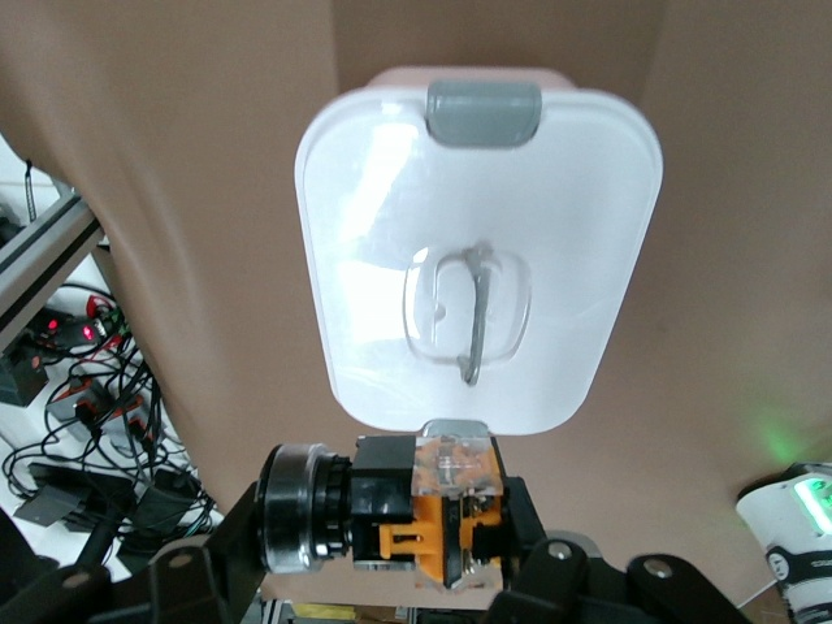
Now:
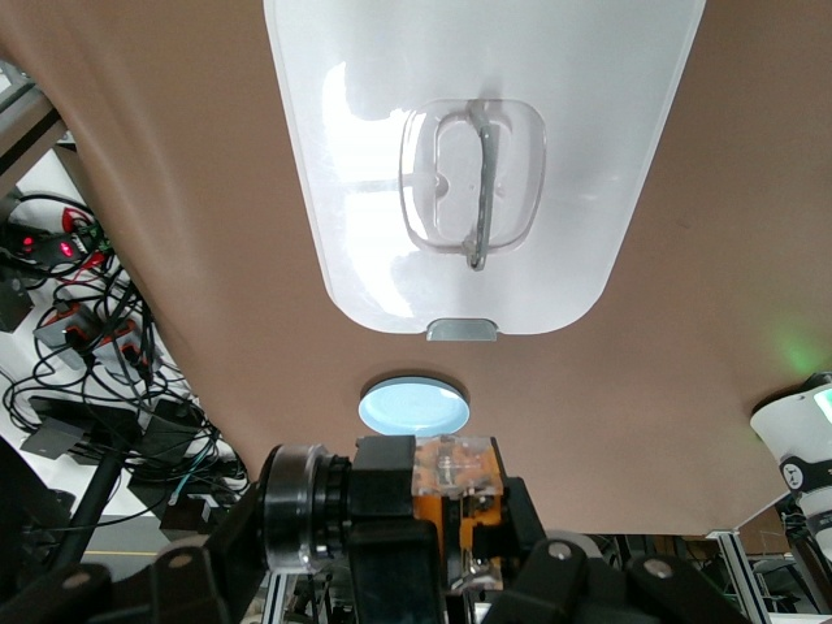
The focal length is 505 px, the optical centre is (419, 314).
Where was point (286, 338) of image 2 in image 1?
[288, 417]
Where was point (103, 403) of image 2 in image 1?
[101, 471]
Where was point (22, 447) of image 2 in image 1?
[15, 514]
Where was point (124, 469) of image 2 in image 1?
[115, 538]
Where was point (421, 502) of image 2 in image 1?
moved
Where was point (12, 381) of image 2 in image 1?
[14, 448]
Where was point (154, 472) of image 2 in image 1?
[144, 542]
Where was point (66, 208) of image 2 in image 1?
[92, 296]
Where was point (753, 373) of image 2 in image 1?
[736, 461]
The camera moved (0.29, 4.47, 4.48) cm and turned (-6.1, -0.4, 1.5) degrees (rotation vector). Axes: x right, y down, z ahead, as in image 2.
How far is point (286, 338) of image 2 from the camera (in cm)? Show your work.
Match in image 1: (288, 417)
Lens distortion: small
Corrected for the turn = (288, 417) rotated by (6.1, 0.4, -1.5) degrees = (296, 365)
Disparity in y = 365 - 338 = 27 px
Pixels from centre = 365 - 314 = 51 px
Depth = (focal length · move down - pixels from centre · move ahead) / disparity = (505 · 4.47 - 51 · 4.48) / 27 = (2257.35 - 228.48) / 27 = 2028.87 / 27 = 75.1 cm
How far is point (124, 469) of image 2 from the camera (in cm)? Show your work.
Match in image 1: (115, 538)
Lens distortion: small
Corrected for the turn = (115, 538) rotated by (6.1, 0.4, -1.5) degrees = (137, 483)
Disparity in y = 483 - 469 = 14 px
Pixels from centre = 483 - 314 = 169 px
Depth = (focal length · move down - pixels from centre · move ahead) / disparity = (505 · 4.47 - 169 · 4.48) / 14 = (2257.35 - 757.12) / 14 = 1500.23 / 14 = 107.2 cm
